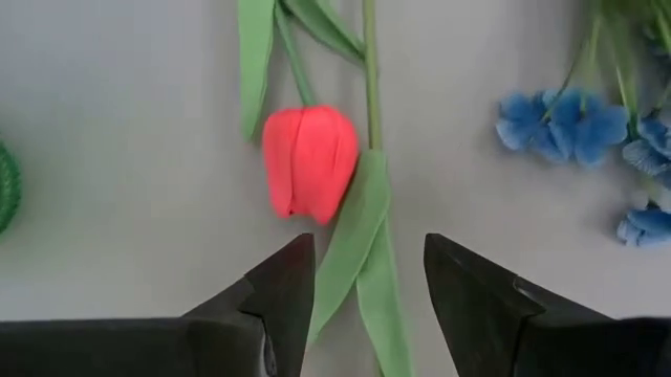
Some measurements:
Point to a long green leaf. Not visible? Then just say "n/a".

(356, 236)

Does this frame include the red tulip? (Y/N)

Y.

